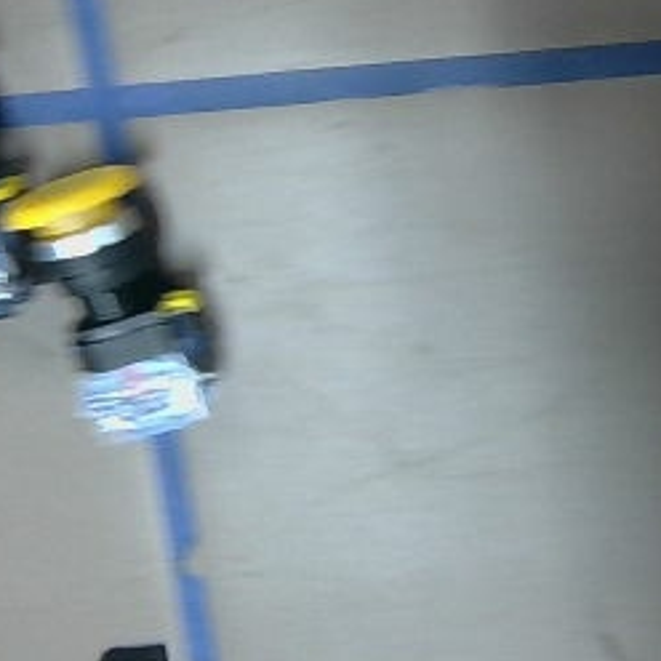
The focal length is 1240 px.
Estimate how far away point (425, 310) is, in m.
0.385
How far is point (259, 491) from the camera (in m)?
0.404
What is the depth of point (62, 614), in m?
0.418
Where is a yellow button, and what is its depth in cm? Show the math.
Location: (75, 203)
Edge pixels: (3, 227), (137, 182)
Size in pixels = √((137 − 3)² + (227 − 182)²) = 141 px
Real size ≈ 3.9 cm
Depth = focal length × real size / size in pixels = 1240 × 3.9 / 141 = 34.3 cm
